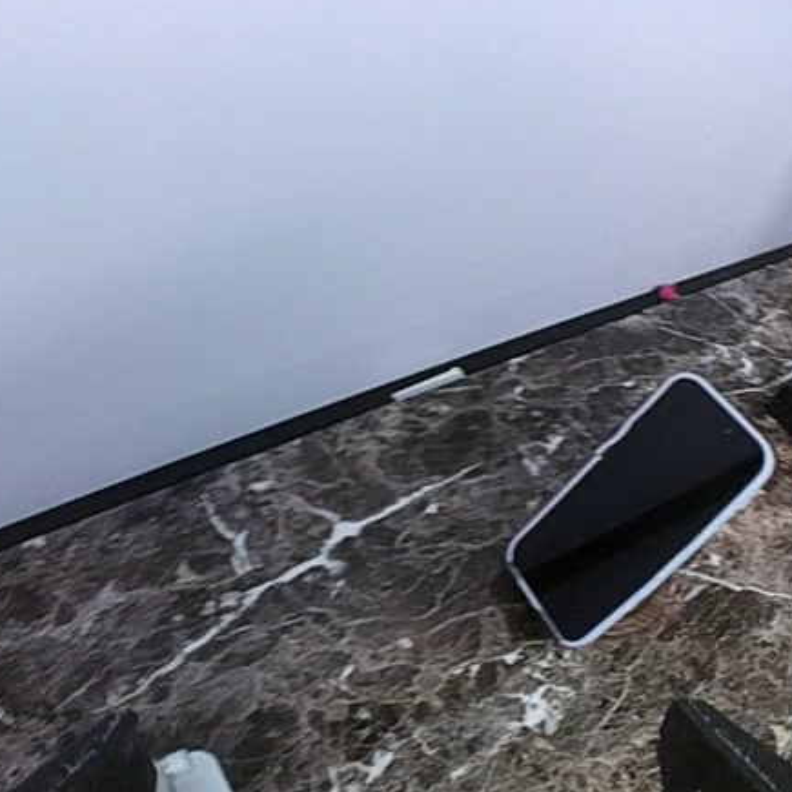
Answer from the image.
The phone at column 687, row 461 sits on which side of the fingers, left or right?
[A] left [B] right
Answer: B
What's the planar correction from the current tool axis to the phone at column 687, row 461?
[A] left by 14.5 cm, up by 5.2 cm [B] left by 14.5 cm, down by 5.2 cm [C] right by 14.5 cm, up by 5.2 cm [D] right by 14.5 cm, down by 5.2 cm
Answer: D
